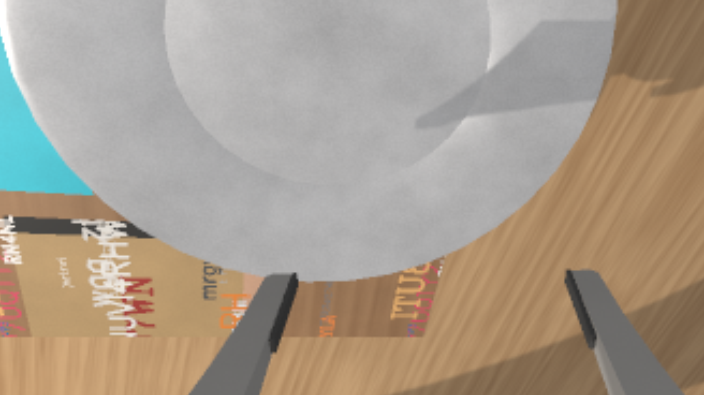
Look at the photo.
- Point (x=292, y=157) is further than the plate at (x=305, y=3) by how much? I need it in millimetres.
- 35 mm.
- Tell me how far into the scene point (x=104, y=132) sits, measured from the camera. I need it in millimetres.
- 194 mm.
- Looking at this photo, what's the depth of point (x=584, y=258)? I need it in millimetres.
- 261 mm.
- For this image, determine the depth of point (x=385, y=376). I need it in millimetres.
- 303 mm.
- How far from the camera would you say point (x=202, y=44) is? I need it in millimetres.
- 185 mm.
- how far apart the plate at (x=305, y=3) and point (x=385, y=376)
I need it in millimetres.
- 209 mm.
